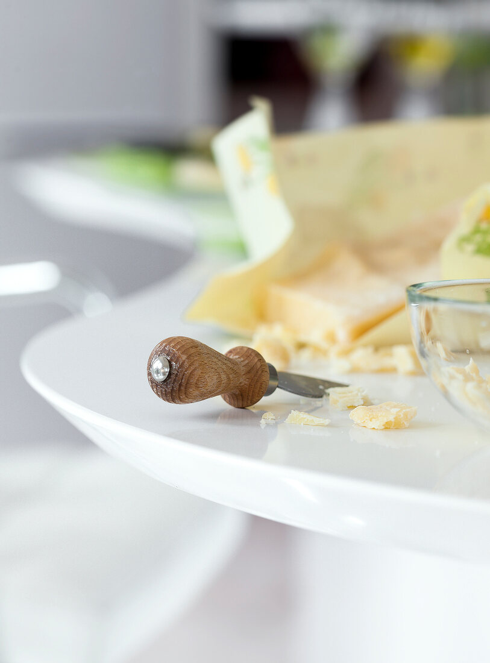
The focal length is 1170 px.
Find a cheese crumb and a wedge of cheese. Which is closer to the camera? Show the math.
Cheese crumb: pixel (384, 416), depth: about 50.9 cm
Wedge of cheese: pixel (361, 285), depth: about 68.8 cm
Compare the depths: 50.9 < 68.8
Closer to the camera: cheese crumb
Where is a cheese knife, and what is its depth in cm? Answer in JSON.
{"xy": [222, 373], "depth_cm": 51.4}
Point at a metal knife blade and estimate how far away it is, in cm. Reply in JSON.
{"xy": [305, 384], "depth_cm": 56.0}
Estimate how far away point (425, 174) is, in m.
0.818
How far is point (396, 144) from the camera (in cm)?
81.8
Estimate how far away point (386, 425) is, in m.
0.509
